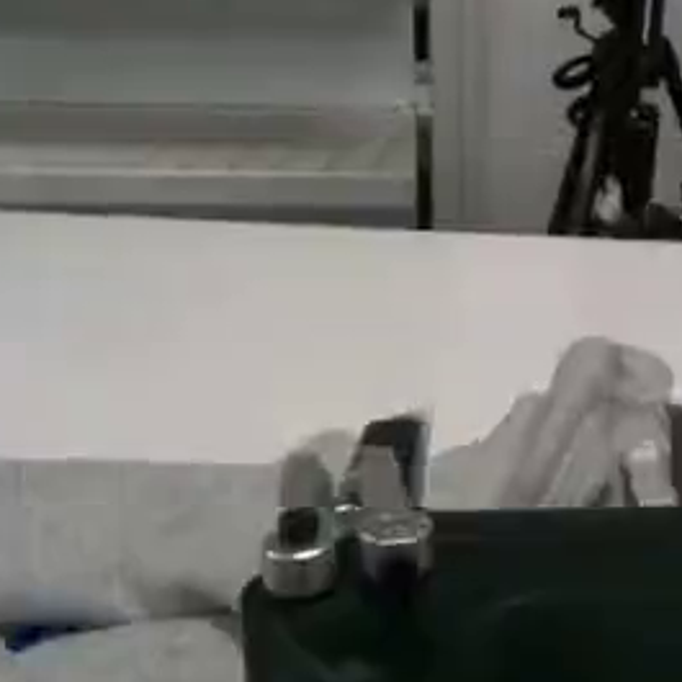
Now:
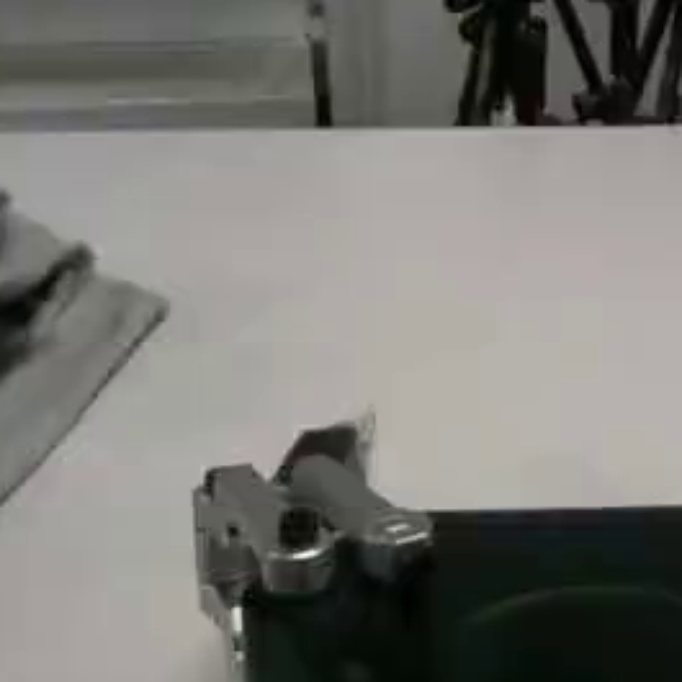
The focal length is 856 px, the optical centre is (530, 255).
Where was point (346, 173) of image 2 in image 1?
[441, 285]
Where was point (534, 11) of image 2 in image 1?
[645, 97]
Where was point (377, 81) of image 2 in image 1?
[479, 156]
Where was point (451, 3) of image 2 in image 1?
[560, 79]
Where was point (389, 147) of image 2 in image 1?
[489, 255]
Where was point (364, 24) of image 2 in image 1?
[470, 95]
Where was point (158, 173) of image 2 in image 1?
[247, 273]
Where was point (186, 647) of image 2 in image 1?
out of view
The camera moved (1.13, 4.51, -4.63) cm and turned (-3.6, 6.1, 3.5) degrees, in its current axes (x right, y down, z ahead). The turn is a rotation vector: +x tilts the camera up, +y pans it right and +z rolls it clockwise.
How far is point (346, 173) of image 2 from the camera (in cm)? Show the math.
Same point in image 1: (441, 285)
Lens distortion: small
Without the rotation = (441, 285) rotated by (3.6, -6.1, -3.5) degrees = (348, 240)
Parallax in y = 240 − 173 = 67 px
Pixels from centre = 240 − 255 = -15 px
Depth = (focal length × move down − pixels from centre × move ahead) ÷ parallax = (856 × 4.51 − (-15) × (-4.63)) ÷ 67 = (3860.56 − 69.45) ÷ 67 = 3791.11 ÷ 67 = 56.6 cm
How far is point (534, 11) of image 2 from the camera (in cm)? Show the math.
Same point in image 1: (645, 97)
Lens distortion: small
Without the rotation = (645, 97) rotated by (3.6, -6.1, -3.5) degrees = (543, 38)
Parallax in y = 38 − 11 = 27 px
Pixels from centre = 38 − 255 = -217 px
Depth = (focal length × move down − pixels from centre × move ahead) ÷ parallax = (856 × 4.51 − (-217) × (-4.63)) ÷ 27 = (3860.56 − 1004.71) ÷ 27 = 2855.85 ÷ 27 = 105.8 cm
